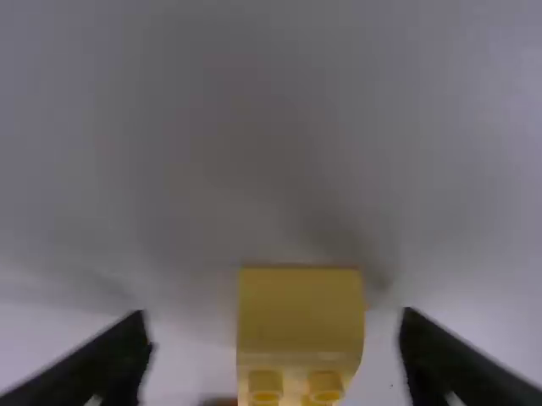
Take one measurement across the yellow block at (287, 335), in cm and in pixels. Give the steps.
Actual size: about 3.1 cm
Endpoints: (237, 335), (364, 335)
Size in the image = 364 - 237 = 127 px
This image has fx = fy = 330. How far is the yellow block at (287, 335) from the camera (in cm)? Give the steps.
Depth = focal length * actual size / size in the image = 330 * 3.1 / 127 = 8.1 cm
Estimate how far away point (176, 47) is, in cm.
5.0
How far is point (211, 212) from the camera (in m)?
0.073
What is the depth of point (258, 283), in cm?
8.5
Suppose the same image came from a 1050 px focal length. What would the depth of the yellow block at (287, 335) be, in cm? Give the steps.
Depth = focal length * actual size / size in the image = 1050 * 3.1 / 127 = 25.6 cm
